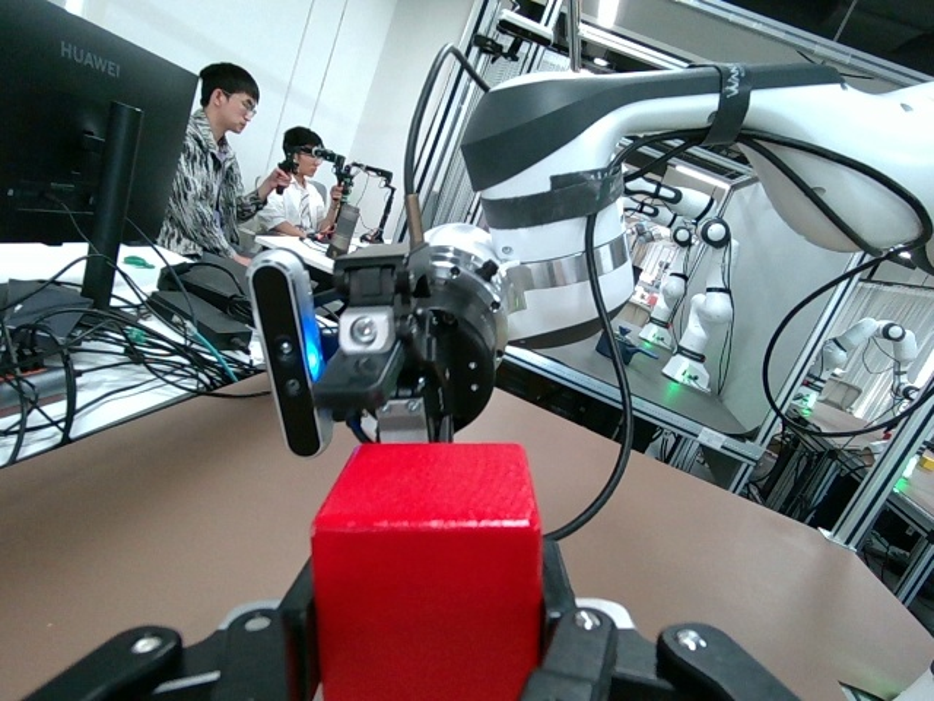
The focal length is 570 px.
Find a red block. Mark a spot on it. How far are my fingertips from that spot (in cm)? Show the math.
Where the fingertips would meet: at (436, 570), depth ≈ 16.4 cm
Red block: at (426, 529), depth ≈ 11.8 cm
Forward = object depth - fingertip depth = 11.8 - 16.4 = -4.6 cm
Right of the fingertips ≈ 0.1 cm
Down from the fingertips ≈ -2.6 cm
Total distance = √(forward² + right² + down²) = √((-4.6)² + 0.1² + (-2.6)²) = 5.3 cm
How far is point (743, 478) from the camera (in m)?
1.909
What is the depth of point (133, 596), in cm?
44.7
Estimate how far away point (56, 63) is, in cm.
74.6
